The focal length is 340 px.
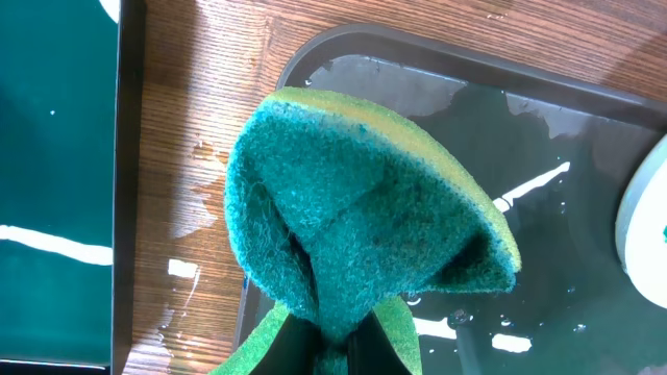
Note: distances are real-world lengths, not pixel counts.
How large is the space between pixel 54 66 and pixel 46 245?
0.362 feet

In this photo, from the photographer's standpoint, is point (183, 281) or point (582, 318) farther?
point (582, 318)

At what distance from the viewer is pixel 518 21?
0.20 m

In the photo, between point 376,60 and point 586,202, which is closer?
point 376,60

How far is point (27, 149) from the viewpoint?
0.19m

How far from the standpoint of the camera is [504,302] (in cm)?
25.7

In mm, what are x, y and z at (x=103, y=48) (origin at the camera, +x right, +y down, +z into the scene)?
(-124, -76, 181)

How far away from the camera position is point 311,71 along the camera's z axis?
0.19m

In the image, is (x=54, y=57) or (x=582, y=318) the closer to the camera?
(x=54, y=57)

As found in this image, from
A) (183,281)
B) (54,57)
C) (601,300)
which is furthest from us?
(601,300)

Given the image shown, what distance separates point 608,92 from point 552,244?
0.11m

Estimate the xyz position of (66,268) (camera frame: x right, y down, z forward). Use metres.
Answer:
(-0.173, 0.051, 0.216)

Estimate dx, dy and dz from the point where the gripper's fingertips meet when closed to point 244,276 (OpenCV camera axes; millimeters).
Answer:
(-60, 27, 137)

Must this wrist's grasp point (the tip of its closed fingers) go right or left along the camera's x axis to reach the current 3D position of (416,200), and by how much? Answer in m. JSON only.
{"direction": "right", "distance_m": 0.017}

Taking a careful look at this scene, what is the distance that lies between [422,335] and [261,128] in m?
0.24

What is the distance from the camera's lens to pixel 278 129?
6.4 centimetres

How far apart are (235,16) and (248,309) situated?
18.1 centimetres

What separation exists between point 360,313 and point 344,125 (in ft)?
0.13

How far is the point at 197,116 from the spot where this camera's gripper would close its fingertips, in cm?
15.0

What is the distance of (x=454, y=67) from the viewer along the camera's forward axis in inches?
7.82

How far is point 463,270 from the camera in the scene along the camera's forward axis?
0.242 feet

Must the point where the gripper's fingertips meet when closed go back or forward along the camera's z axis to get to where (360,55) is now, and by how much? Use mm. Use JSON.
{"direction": "forward", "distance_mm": 99}

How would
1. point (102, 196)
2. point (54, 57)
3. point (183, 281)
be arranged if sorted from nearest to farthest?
point (54, 57)
point (102, 196)
point (183, 281)

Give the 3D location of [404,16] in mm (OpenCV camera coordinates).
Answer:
(41, -99, 192)

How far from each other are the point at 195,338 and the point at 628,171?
0.33m

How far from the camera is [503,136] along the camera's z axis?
0.712ft

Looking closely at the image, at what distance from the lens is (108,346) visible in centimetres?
23.4
